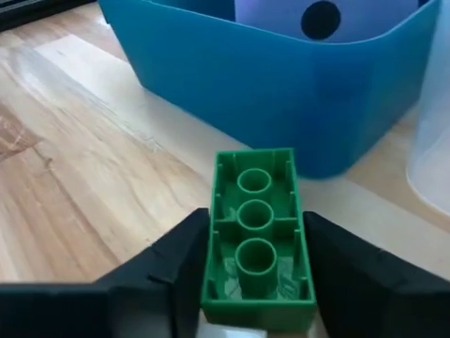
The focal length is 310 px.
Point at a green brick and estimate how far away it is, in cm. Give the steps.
Position in the image: (257, 289)
Opposite edges: (209, 240), (305, 240)
Size in pixels = 305 - 209 = 96 px
Physical size ~ 2.8 cm
Depth = focal length * physical size / size in pixels = 310 * 2.8 / 96 = 9.0 cm
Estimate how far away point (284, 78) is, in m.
0.110
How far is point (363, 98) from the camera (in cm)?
10.6
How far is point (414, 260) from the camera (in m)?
0.100
